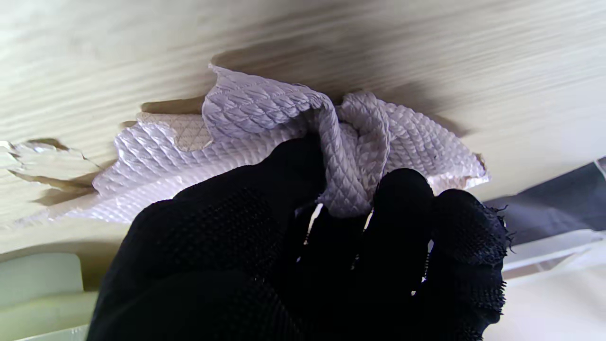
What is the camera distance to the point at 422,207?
0.305 feet

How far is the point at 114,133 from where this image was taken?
82mm

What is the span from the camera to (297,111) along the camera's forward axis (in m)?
0.08

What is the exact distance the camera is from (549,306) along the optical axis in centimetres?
41.9

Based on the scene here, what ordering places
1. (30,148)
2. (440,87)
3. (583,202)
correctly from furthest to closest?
(583,202), (440,87), (30,148)

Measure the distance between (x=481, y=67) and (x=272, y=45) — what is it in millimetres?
79

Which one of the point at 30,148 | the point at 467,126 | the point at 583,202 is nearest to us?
the point at 30,148

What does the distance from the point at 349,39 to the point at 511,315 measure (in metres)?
0.57

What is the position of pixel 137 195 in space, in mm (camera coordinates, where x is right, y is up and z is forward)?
(-67, -8, 109)

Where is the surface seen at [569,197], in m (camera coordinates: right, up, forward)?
(0.487, -0.038, 0.451)

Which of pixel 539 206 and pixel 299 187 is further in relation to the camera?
pixel 539 206

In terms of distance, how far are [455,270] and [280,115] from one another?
0.258ft

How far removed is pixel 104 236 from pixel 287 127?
0.536 ft

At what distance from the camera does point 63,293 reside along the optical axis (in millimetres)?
175

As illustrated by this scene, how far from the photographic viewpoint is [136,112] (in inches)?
2.98

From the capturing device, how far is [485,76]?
10.0 cm

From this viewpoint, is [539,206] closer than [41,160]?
No

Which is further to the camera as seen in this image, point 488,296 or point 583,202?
point 583,202

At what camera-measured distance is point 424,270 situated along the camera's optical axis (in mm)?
96

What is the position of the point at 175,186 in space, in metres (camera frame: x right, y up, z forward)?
(-0.049, -0.004, 0.106)

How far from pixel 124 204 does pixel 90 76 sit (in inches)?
2.70

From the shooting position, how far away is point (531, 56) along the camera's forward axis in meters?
0.09

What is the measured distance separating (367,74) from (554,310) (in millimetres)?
580
